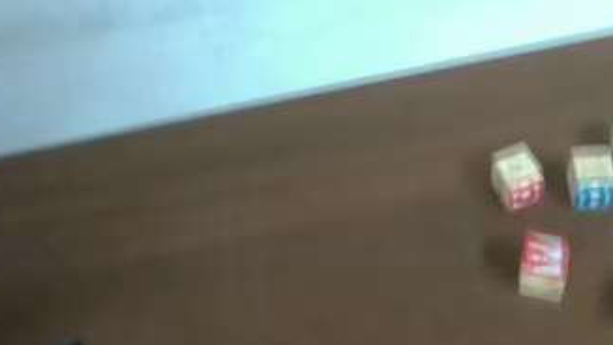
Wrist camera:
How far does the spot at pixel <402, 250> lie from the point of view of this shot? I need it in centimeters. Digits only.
47.0
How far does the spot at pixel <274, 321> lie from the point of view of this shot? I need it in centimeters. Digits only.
45.8
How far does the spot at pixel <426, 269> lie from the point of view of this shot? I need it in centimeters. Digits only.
45.5
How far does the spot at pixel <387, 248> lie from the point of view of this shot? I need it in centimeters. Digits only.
47.4
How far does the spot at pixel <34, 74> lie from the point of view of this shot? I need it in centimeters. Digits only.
55.5
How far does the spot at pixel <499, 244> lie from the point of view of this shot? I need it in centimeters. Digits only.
45.3
